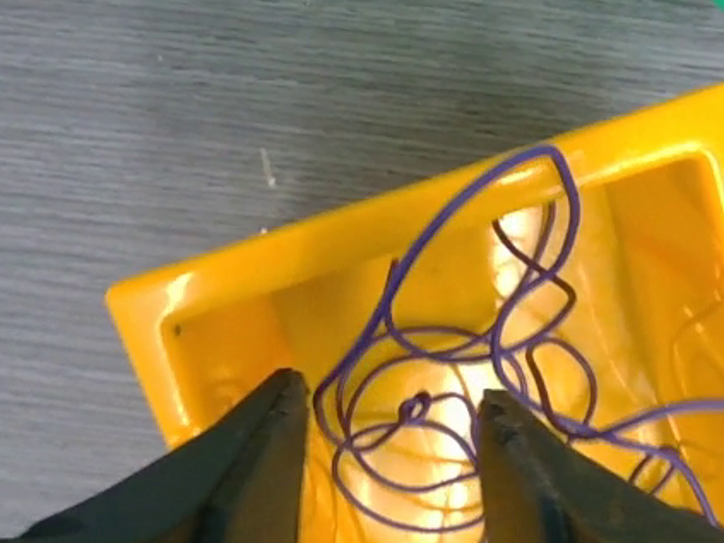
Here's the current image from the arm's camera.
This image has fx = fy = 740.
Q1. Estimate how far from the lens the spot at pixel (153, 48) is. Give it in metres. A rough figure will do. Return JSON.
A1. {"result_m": 0.21}

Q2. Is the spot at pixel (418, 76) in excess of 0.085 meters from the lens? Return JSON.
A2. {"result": true}

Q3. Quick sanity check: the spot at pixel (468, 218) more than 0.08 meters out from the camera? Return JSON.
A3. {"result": true}

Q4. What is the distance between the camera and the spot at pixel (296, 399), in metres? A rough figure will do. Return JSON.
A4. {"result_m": 0.14}

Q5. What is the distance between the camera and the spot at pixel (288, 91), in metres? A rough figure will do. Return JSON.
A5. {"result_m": 0.21}

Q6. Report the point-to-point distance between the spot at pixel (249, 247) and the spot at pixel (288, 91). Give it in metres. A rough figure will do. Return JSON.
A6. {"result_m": 0.08}

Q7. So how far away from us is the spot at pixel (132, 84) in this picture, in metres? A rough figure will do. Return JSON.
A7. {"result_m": 0.21}

